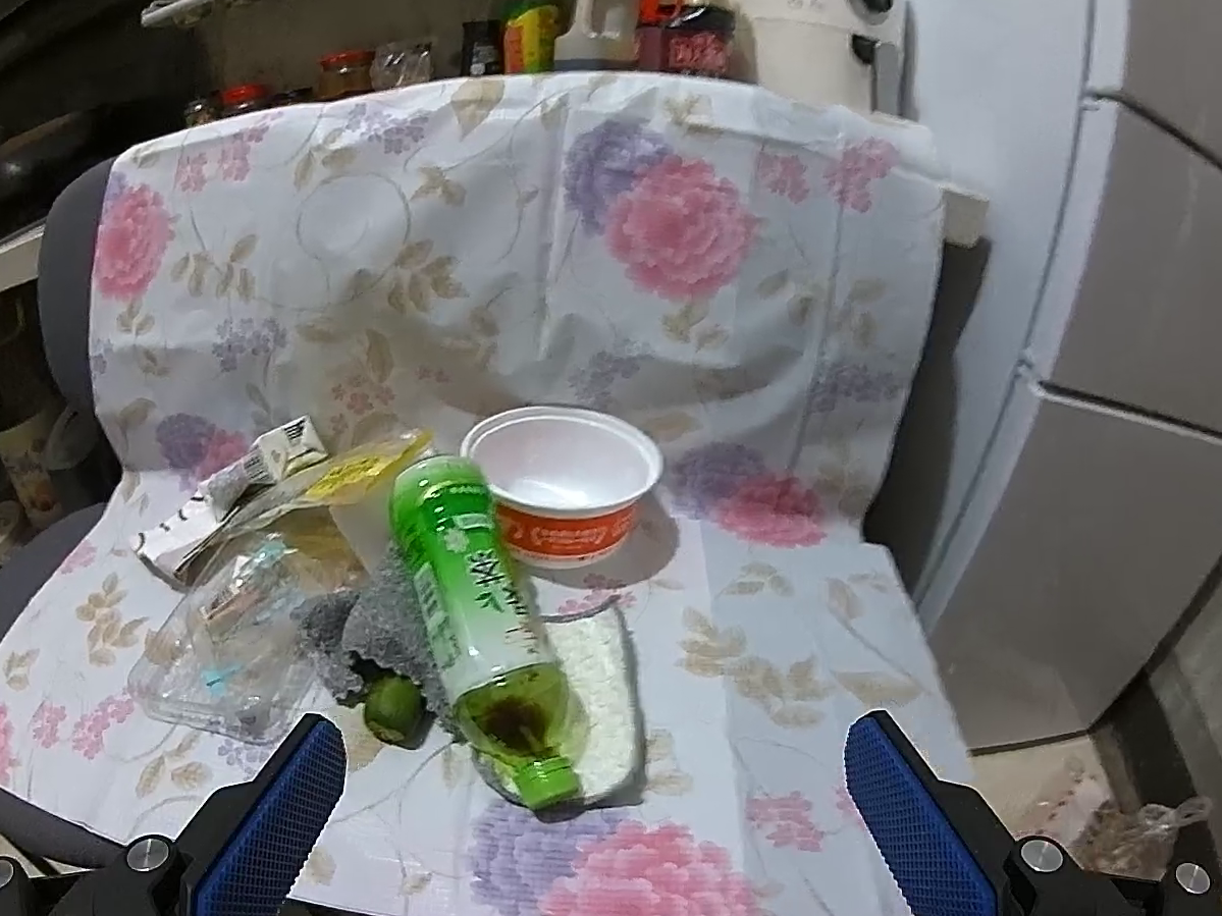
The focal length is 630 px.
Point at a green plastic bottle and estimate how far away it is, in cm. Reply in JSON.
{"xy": [498, 668], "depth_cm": 30.8}
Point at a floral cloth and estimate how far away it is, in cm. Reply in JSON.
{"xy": [714, 263], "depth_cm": 43.3}
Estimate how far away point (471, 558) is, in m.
0.341
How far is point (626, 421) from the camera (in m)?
0.510
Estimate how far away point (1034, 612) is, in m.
0.602
